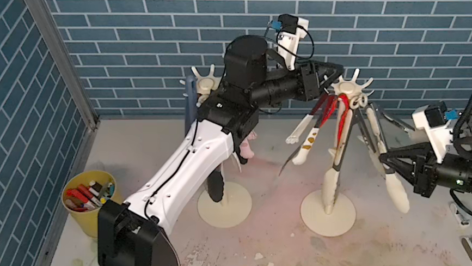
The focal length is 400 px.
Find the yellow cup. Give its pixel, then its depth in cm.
(84, 177), 91.0 cm
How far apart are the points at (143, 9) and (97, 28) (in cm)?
13.4
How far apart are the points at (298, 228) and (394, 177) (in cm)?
33.3
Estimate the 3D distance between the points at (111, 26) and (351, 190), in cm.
75.3
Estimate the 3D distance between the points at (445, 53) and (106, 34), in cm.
90.9
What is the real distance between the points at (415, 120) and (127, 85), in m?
0.854
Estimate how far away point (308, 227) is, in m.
0.989
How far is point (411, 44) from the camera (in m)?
1.075
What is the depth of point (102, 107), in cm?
124.3
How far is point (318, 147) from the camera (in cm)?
78.4
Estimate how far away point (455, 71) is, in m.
1.138
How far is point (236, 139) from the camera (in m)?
0.620
